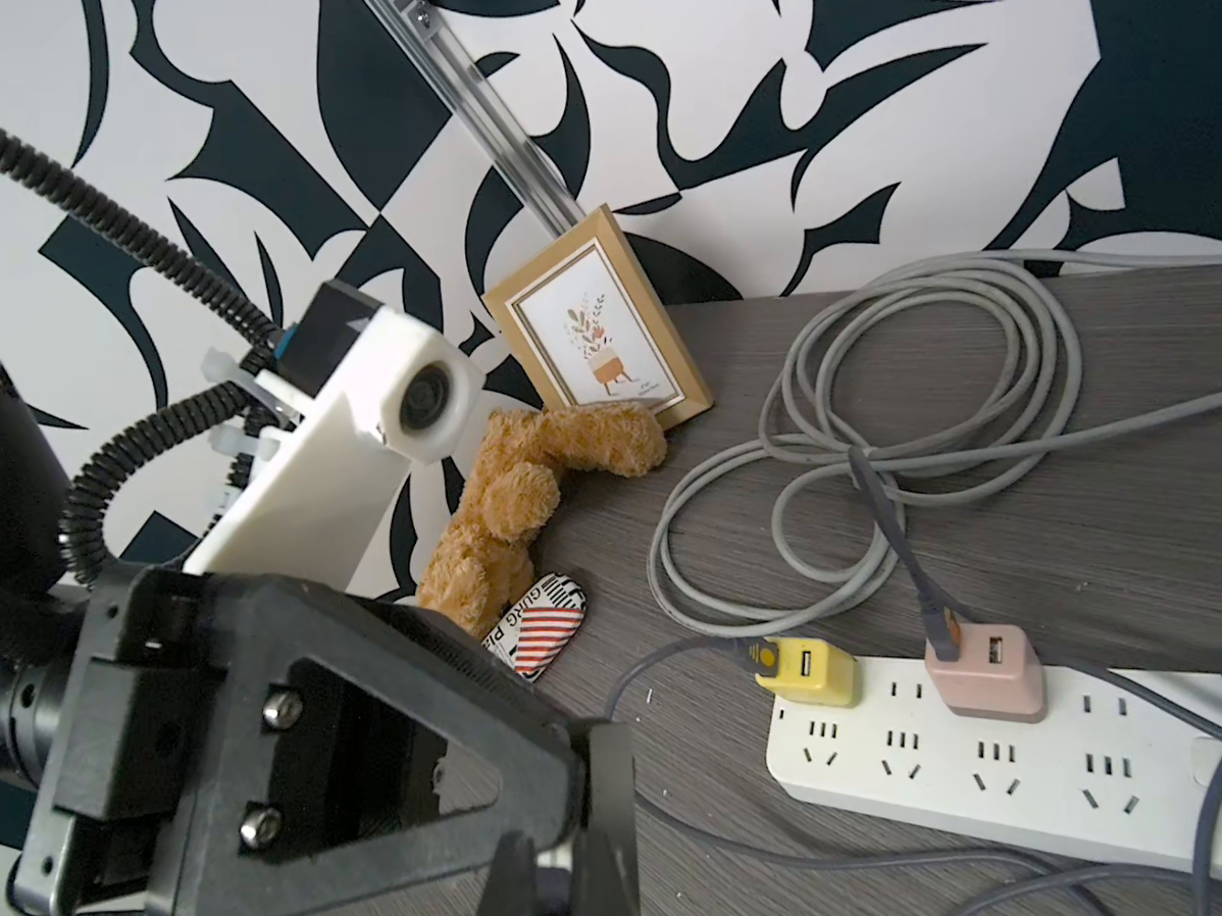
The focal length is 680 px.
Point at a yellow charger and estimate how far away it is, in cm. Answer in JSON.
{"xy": [805, 670], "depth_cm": 35.3}
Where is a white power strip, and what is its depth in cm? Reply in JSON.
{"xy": [1049, 787], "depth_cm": 30.4}
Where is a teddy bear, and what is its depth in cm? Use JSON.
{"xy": [518, 501], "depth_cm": 59.2}
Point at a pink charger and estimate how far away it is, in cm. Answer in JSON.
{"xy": [982, 676], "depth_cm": 30.4}
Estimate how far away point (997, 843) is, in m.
0.33
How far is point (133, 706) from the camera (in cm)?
13.1
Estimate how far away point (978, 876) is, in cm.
32.6
